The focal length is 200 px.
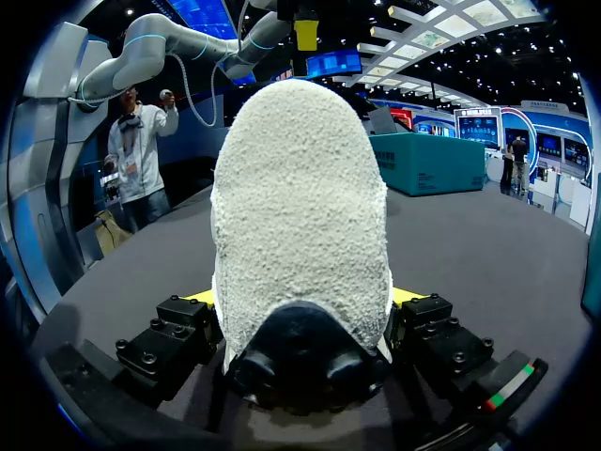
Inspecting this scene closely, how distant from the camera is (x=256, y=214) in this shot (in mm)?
64

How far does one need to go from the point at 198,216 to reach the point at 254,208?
0.387m

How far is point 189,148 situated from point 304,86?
9.203 feet

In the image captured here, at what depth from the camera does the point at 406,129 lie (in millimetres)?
2568

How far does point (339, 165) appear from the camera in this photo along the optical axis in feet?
0.217

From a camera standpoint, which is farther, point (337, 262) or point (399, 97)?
point (399, 97)

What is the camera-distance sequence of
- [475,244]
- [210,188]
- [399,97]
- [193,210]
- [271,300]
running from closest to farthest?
[271,300], [475,244], [193,210], [210,188], [399,97]

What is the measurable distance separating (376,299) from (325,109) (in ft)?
0.235

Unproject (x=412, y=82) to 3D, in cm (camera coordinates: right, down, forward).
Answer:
(360.2, -448.5, 482.4)

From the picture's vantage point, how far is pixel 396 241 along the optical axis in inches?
8.72

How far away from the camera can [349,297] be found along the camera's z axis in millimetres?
62

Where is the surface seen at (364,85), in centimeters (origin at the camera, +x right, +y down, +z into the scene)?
(184.6, -405.4, 499.4)

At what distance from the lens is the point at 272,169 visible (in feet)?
0.213

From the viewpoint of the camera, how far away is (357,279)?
63 mm

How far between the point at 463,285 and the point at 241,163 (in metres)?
0.191

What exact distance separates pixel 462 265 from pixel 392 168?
35.7 centimetres

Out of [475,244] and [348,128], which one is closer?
[348,128]

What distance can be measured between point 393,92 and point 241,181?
7037 millimetres

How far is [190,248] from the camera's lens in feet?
0.805

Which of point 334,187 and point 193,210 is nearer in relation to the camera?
point 334,187

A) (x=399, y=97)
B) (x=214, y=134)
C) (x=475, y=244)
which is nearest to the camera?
(x=475, y=244)

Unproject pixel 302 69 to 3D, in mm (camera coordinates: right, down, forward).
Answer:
(-3, -226, 245)

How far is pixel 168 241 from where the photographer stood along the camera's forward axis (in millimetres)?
273
